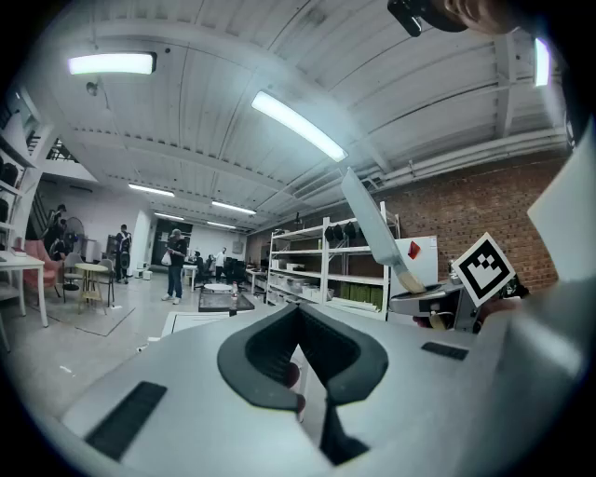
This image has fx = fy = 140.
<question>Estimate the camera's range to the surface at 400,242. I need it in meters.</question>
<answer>roughly 1.460m</answer>
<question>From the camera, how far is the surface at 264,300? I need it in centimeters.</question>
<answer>roughly 376.4cm</answer>
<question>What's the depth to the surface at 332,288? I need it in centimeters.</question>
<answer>roughly 265.3cm</answer>
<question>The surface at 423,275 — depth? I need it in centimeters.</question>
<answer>roughly 122.3cm</answer>
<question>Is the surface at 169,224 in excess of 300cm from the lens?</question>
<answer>yep</answer>
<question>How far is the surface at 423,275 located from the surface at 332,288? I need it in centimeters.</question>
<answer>roughly 169.5cm</answer>
